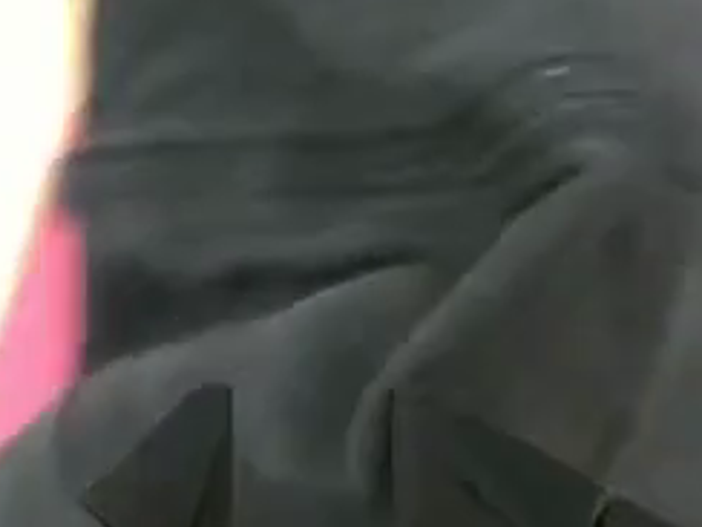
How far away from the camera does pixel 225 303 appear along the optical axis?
15.4cm

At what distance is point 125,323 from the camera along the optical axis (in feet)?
0.513

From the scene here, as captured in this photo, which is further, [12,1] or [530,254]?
[12,1]

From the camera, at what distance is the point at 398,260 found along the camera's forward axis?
0.495 feet

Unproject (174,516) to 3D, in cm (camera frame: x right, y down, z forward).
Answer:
(-1.4, 2.0, 7.1)

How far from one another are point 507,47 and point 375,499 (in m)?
0.076

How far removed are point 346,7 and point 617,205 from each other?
56mm

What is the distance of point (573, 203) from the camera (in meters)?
0.147

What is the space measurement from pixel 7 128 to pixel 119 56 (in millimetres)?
111

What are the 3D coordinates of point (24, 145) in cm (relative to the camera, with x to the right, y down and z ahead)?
(-9.5, -3.4, 26.2)

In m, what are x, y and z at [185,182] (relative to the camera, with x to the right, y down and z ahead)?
(-0.029, -0.014, 0.162)

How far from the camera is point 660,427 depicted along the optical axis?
156 millimetres

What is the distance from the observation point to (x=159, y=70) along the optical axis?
16.8 centimetres

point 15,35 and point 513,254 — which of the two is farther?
point 15,35

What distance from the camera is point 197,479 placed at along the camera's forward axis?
7.7 centimetres

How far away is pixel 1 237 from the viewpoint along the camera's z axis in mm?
256

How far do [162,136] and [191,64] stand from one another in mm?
14

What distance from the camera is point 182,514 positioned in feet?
0.233

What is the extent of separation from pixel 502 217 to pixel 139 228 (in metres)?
0.061

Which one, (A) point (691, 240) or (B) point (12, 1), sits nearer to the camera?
(A) point (691, 240)
